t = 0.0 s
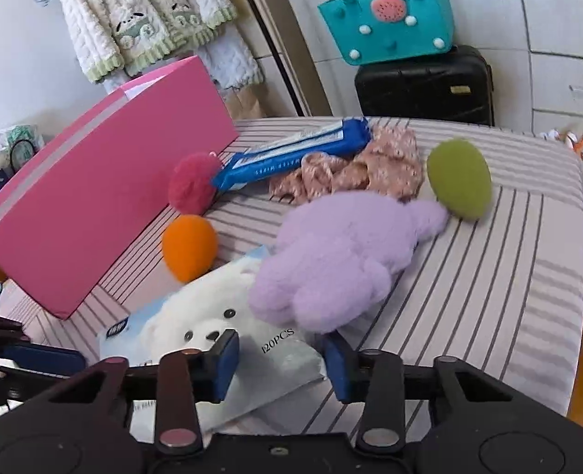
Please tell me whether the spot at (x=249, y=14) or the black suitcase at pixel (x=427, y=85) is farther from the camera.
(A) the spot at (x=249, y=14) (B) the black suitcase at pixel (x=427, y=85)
A
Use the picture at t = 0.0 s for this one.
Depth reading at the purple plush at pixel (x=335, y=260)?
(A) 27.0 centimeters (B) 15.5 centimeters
B
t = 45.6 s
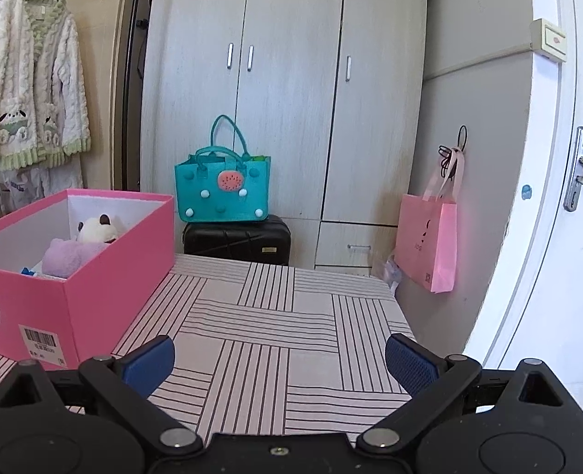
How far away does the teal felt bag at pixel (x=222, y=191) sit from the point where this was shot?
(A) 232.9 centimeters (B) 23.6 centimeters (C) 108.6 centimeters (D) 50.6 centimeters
C
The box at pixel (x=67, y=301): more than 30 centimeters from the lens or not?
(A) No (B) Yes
A
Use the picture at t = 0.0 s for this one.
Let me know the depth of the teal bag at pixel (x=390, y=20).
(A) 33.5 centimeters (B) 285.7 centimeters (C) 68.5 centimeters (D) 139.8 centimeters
C
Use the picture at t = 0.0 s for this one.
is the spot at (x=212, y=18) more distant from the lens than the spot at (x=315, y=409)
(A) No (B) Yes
B
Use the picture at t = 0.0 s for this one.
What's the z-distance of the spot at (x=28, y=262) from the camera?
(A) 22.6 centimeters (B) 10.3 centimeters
A
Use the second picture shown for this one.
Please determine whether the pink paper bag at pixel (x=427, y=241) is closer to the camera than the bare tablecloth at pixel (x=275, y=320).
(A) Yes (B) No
B
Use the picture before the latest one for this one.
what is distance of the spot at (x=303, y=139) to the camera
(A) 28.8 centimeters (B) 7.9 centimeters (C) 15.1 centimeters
A
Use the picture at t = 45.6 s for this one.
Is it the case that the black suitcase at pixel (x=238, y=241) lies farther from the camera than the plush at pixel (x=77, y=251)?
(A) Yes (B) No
A
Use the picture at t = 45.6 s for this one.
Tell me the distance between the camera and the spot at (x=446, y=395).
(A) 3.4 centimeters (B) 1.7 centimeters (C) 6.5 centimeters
C
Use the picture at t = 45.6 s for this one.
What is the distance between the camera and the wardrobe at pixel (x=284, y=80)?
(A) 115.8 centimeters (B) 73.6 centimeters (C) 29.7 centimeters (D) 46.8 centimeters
A
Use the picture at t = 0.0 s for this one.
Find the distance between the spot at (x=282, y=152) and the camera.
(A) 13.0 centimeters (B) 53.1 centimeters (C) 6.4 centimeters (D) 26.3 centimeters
D
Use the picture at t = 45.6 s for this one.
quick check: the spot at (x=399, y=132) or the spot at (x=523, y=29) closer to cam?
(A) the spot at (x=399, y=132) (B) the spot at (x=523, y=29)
B
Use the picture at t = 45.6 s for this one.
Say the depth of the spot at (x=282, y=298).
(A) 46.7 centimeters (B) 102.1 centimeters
A
